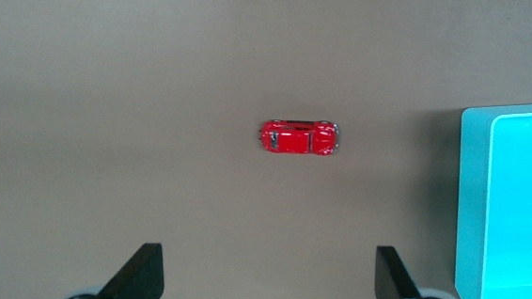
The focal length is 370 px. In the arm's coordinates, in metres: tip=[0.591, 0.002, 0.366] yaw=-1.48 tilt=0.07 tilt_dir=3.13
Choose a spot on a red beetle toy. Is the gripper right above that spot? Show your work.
Red beetle toy: pixel (282, 136)
Spot straight below the gripper: (288, 116)
Gap right in the image ~ -0.008 m
Gap up in the image ~ -0.023 m
Image right, in the arm's axes = (cos(yaw), sin(yaw)) = (cos(-1.48), sin(-1.48)) = (0.091, -0.996)
Image up, in the arm's axes = (-sin(yaw), cos(yaw)) = (0.996, 0.091)
Move = gap right * image right + gap up * image up = -0.008 * (0.091, -0.996) + (-0.023) * (0.996, 0.091) = (-0.024, 0.006) m
Goal = tip + move = (0.591, 0.002) + (-0.024, 0.006) = (0.567, 0.008) m
Length of the move = sqrt((-0.024)**2 + 0.006**2) = 0.025 m
Lined up (within 0.02 m)? 0.025 >= 0.02, so no
